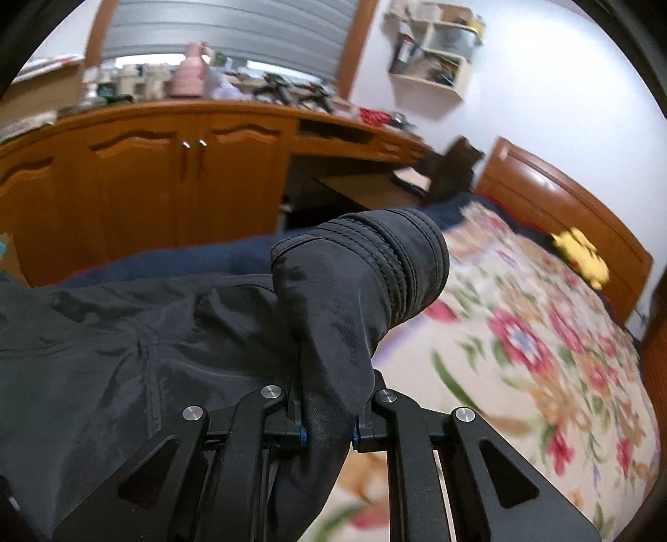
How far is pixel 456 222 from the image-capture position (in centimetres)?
91.3

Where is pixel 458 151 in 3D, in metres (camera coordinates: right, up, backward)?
(0.524, 0.493, -0.829)

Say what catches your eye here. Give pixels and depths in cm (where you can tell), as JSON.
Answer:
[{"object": "jacket", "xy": [125, 355]}, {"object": "floral blanket", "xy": [542, 355]}, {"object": "wooden headboard", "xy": [563, 196]}, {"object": "yellow plush toy", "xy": [582, 252]}, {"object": "ribbed sleeve cuff", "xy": [392, 267], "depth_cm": 10.0}, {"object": "dark chair", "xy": [455, 167], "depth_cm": 94.7}]

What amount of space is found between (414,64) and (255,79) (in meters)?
1.22

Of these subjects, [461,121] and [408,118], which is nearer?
[461,121]

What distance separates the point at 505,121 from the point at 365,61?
3.332 feet

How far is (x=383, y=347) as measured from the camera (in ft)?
1.10

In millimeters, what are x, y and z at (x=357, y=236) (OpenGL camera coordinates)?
(13, 16, -102)

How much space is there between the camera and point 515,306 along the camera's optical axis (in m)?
0.52

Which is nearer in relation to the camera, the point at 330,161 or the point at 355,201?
the point at 355,201

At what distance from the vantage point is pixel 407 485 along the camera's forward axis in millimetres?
39

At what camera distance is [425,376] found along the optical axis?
0.30 meters

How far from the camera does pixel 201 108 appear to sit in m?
0.56

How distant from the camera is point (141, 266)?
0.30 metres

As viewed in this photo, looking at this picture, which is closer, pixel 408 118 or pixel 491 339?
pixel 491 339

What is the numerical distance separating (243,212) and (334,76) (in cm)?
112.1

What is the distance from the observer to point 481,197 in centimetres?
125.4

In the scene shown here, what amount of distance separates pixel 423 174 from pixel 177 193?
1.40 meters
